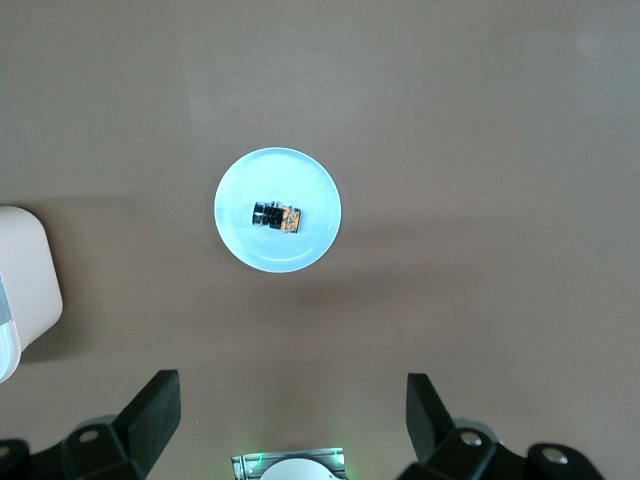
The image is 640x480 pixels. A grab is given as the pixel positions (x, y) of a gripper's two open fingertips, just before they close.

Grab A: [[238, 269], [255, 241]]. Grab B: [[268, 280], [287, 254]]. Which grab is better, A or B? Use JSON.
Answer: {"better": "A", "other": "off_balance"}

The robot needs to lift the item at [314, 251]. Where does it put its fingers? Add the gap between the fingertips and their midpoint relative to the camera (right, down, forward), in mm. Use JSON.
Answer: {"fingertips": [[313, 234], [334, 249]], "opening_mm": 40, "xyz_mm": [3, 0, 589]}

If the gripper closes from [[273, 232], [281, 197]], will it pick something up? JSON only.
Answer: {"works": true}

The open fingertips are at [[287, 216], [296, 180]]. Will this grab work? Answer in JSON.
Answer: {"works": false, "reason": "finger_hits_object"}

